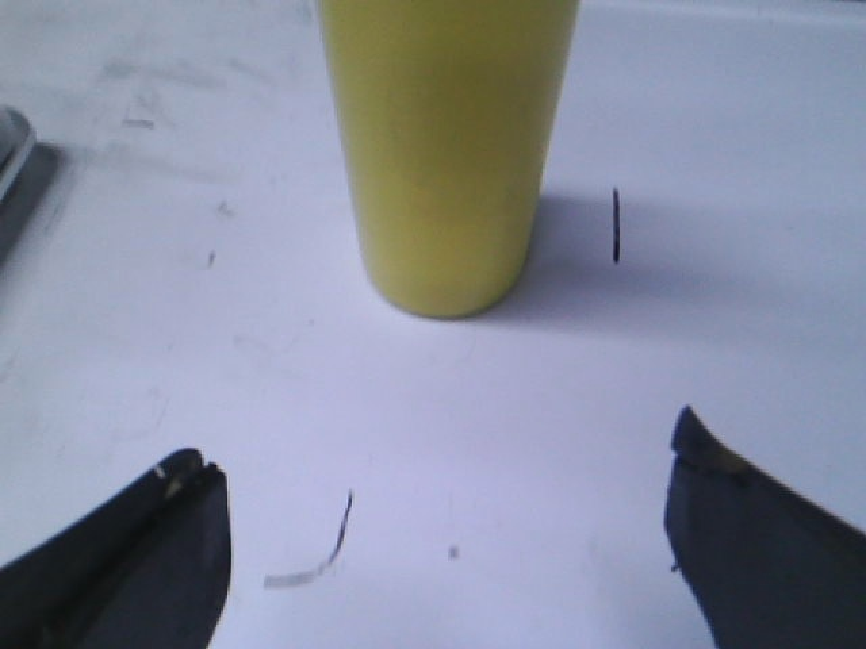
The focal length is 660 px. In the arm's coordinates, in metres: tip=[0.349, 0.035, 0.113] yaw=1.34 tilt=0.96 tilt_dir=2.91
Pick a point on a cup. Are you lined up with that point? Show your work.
Cup: at (447, 84)
Spot straight below the gripper: (448, 603)
Error right in the image ≈ 0.002 m
Error up in the image ≈ 0.084 m
Image right, in the arm's axes = (cos(yaw), sin(yaw)) = (cos(1.34), sin(1.34)) = (0.229, 0.973)
Image up, in the arm's axes = (-sin(yaw), cos(yaw)) = (-0.973, 0.229)
Move = error right × image right + error up × image up = 0.002 × (0.229, 0.973) + 0.084 × (-0.973, 0.229) = (-0.081, 0.021) m
Target = tip + move = (0.349, 0.035) + (-0.081, 0.021) = (0.268, 0.056) m
Distance to move = √((-0.081)² + 0.021²) = 0.084 m
Lined up (within 0.02 m)? 0.084 ≥ 0.02, so no
